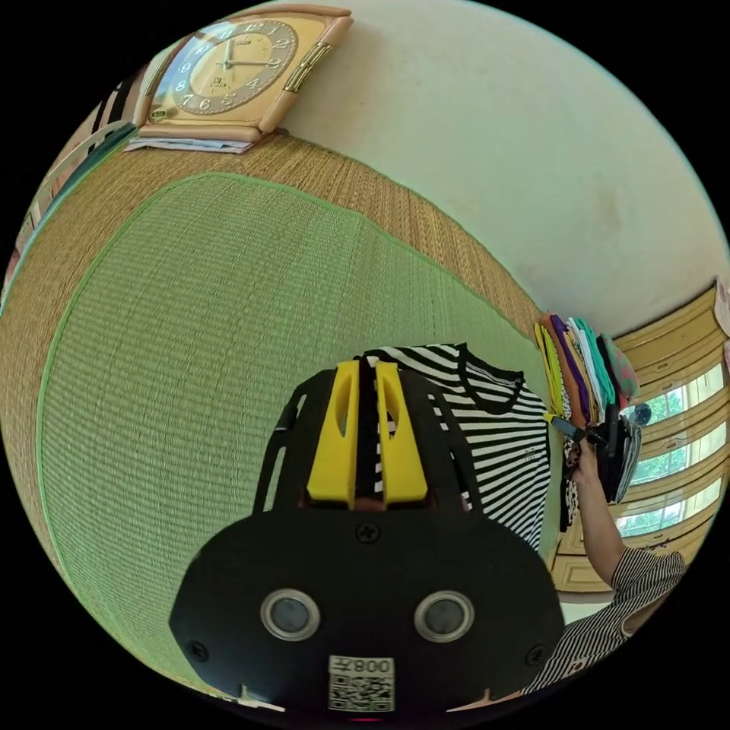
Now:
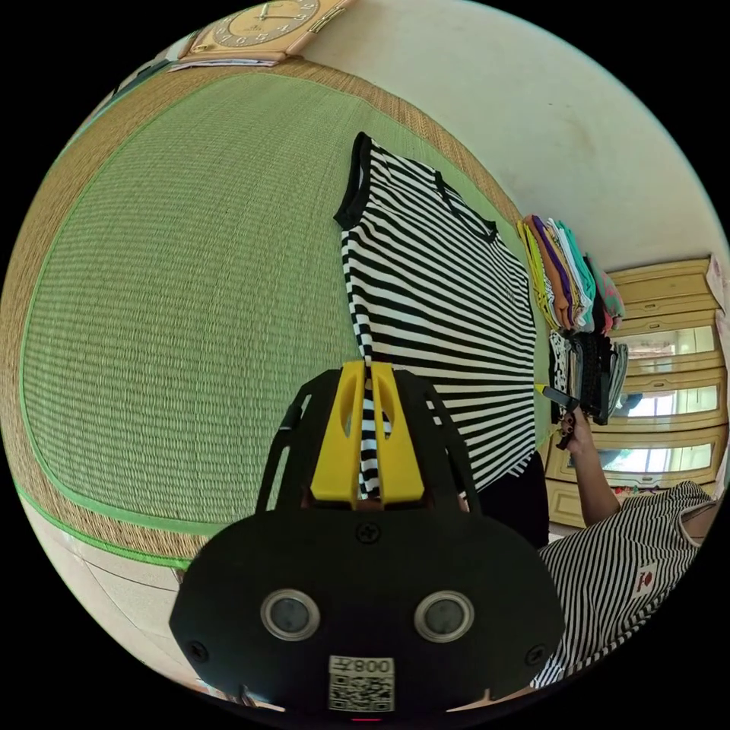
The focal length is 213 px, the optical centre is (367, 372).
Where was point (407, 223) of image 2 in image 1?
hidden
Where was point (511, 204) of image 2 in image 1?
[528, 301]
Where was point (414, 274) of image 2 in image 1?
hidden
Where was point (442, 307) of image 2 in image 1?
hidden
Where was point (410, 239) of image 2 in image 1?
hidden
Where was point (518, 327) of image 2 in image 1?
[531, 476]
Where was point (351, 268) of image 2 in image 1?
hidden
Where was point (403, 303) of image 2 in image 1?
hidden
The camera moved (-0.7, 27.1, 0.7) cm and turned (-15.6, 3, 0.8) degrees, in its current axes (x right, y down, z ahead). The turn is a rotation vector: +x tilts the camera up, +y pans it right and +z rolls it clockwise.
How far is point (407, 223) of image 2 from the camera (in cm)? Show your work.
Same point in image 1: hidden, so can't triangulate
Depth ≈ 28.2 cm
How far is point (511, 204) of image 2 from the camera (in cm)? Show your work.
Same point in image 1: (528, 301)
Lens distortion: too large to triangulate
Depth ≈ 68.3 cm
